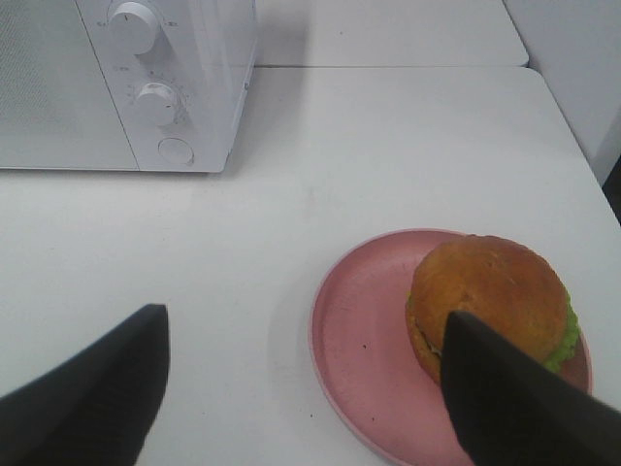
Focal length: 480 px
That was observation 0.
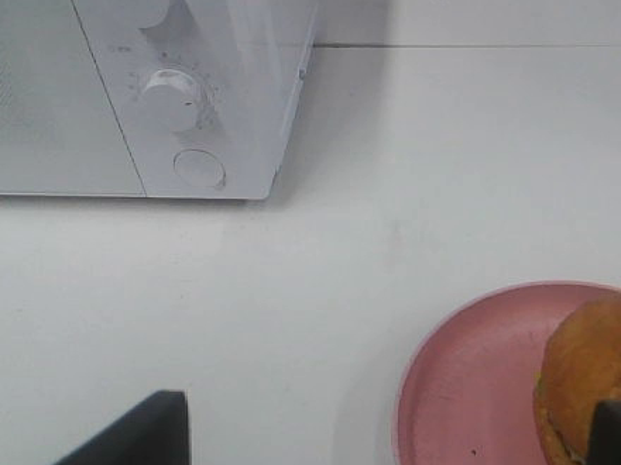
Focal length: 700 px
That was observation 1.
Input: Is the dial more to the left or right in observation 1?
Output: left
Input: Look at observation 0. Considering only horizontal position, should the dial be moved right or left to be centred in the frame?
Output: right
